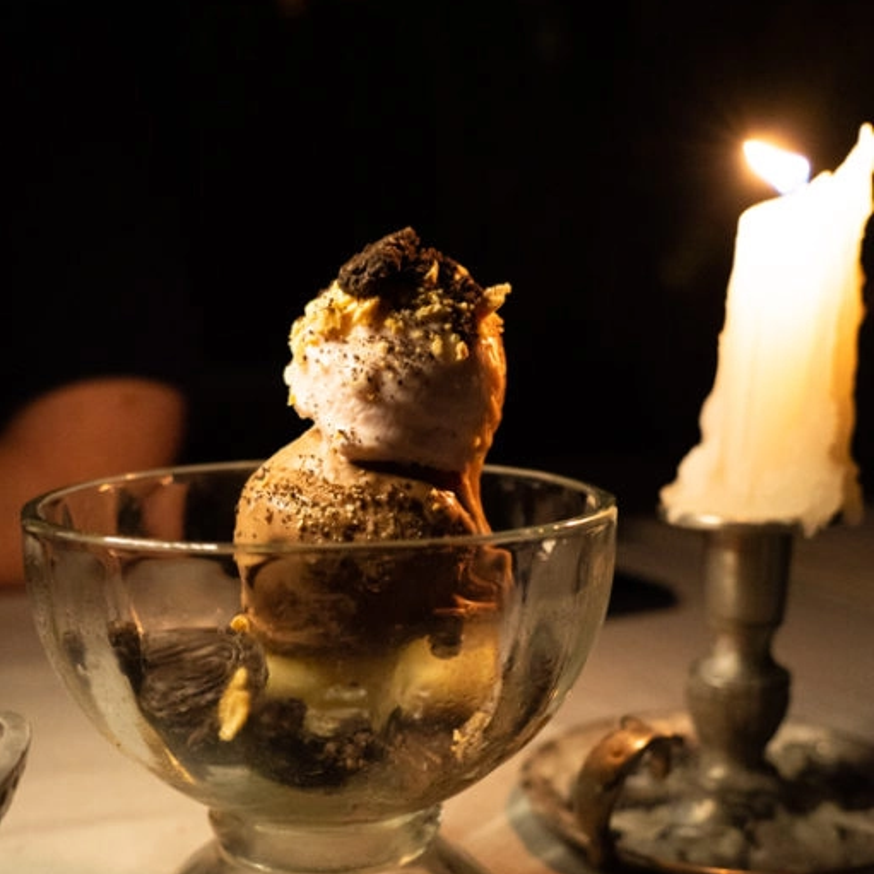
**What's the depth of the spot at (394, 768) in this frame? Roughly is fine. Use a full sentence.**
Seen from the camera, the spot at (394, 768) lies at a depth of 31 centimetres.

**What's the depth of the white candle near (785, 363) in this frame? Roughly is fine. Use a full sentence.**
Seen from the camera, the white candle near (785, 363) lies at a depth of 37 centimetres.

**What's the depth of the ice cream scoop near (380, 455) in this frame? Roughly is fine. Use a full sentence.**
Seen from the camera, the ice cream scoop near (380, 455) lies at a depth of 32 centimetres.

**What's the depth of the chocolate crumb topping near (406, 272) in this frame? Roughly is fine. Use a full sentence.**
Seen from the camera, the chocolate crumb topping near (406, 272) lies at a depth of 32 centimetres.

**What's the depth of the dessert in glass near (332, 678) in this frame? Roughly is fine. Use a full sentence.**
Seen from the camera, the dessert in glass near (332, 678) lies at a depth of 31 centimetres.

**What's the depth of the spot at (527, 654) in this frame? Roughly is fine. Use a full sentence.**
Seen from the camera, the spot at (527, 654) lies at a depth of 32 centimetres.

